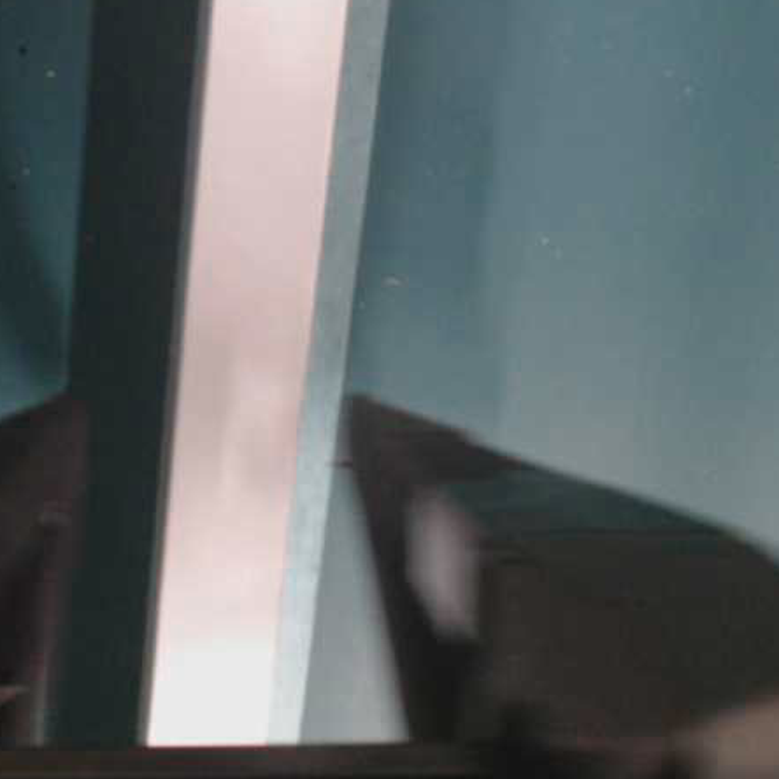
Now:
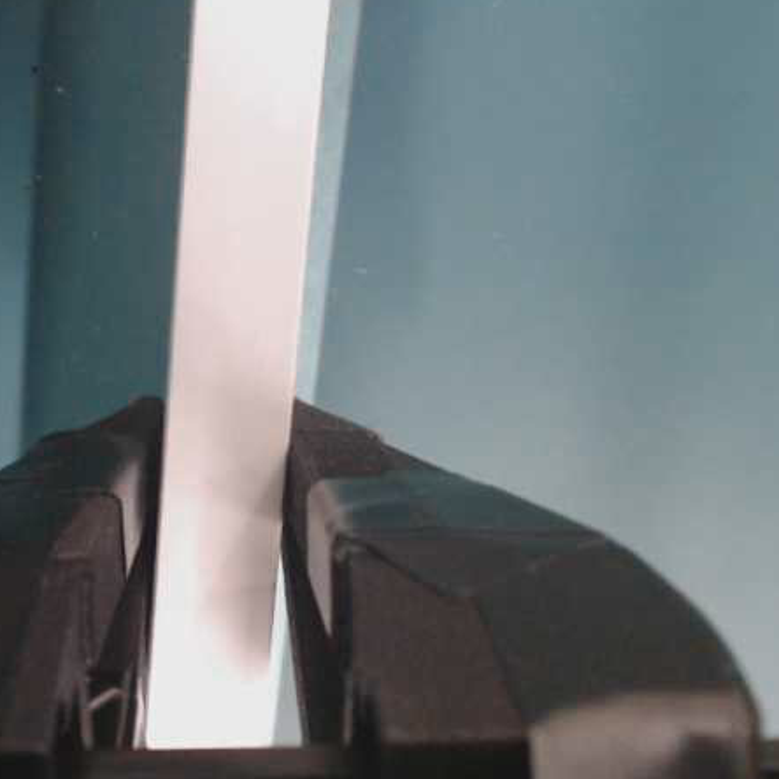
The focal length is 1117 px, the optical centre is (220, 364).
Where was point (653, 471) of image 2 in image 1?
[735, 487]
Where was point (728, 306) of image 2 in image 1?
out of view
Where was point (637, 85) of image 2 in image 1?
[722, 34]
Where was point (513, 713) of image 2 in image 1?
on the gripper
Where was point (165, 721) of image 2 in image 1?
out of view
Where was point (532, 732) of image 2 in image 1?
on the gripper
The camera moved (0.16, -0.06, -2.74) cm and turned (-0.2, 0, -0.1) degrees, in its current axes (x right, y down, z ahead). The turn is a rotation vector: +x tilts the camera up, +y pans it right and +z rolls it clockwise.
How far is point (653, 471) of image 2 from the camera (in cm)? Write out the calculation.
Same point in image 1: (735, 487)
Lens distortion: small
With the camera's turn undone = (735, 487) rotated by (0.2, 0, 0.1) degrees = (735, 484)
Parallax in x = 735 - 653 = 82 px
Pixels from centre = 735 - 220 = 515 px
Depth = (focal length · move right - pixels from centre · move ahead) / parallax = (1117 · 0.16 - 515 · (-2.74)) / 82 = (178.72 - (-1411.1)) / 82 = 1589.82 / 82 = 19.4 cm
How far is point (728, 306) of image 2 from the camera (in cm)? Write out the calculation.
Same point in image 1: out of view, so can't triangulate
Depth by eye ≈ 18.7 cm
